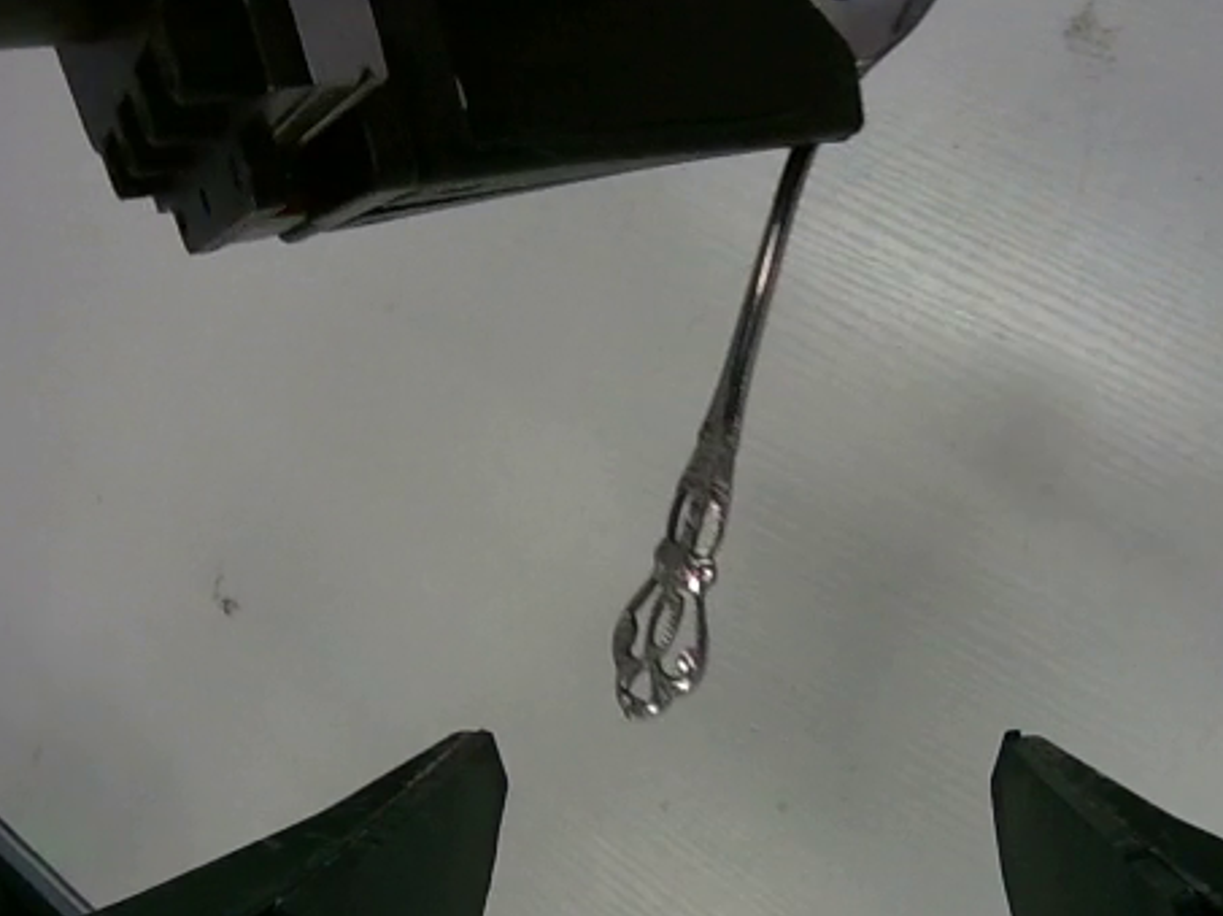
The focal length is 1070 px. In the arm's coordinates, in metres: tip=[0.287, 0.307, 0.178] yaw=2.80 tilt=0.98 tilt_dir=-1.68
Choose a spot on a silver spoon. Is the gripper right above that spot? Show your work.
Silver spoon: pixel (862, 6)
Spot straight below the gripper: (945, 728)
Gap right in the picture ≈ 0.017 m, after correcting for the viewing angle (in raw pixels, the point is left of the landing spot)
Gap up in the picture ≈ 0.113 m
Picture right, in the arm's axes = (cos(yaw), sin(yaw)) = (cos(2.80), sin(2.80)) = (-0.942, 0.335)
Picture up, in the arm's axes = (-sin(yaw), cos(yaw)) = (-0.335, -0.942)
Move = gap right · picture right + gap up · picture up = 0.017 · (-0.942, 0.335) + 0.113 · (-0.335, -0.942) = (-0.054, -0.101) m
Goal = tip + move = (0.287, 0.307) + (-0.054, -0.101) = (0.233, 0.206) m
Distance to move = √((-0.054)² + (-0.101)²) = 0.115 m
Lined up (within 0.02 m)? 0.115 ≥ 0.02, so no
